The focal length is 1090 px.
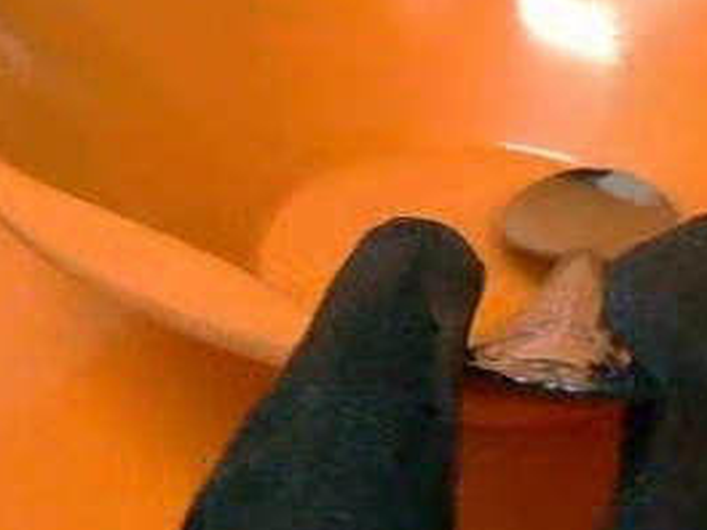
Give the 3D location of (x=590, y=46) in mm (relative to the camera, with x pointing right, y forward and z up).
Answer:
(57, 251, 53)

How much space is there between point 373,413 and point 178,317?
0.058m

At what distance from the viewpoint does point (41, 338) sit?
0.195 m

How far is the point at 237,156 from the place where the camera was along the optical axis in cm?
23.2

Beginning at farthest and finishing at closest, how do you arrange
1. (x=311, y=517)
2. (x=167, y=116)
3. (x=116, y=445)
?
(x=167, y=116)
(x=116, y=445)
(x=311, y=517)

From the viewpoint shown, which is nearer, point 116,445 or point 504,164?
point 116,445

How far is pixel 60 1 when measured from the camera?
0.209 m

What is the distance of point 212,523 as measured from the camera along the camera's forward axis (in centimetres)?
6.9

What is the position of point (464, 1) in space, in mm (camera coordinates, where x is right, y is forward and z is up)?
(27, 257, 65)

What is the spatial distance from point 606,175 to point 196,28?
3.77 inches

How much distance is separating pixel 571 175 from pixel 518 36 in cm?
4.1

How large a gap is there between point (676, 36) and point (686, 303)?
0.176 m

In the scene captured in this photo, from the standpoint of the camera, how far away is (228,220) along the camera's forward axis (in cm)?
22.2

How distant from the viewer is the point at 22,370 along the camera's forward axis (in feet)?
0.620

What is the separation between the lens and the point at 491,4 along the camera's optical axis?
0.843 ft

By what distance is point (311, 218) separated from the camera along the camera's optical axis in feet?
0.757

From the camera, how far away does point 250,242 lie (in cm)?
22.2

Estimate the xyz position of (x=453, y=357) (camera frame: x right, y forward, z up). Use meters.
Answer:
(0.008, 0.083, -0.007)

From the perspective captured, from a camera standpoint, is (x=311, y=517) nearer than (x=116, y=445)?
Yes

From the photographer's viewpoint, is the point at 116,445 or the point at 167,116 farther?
the point at 167,116

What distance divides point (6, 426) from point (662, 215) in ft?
0.439

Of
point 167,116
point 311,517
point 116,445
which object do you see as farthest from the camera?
point 167,116
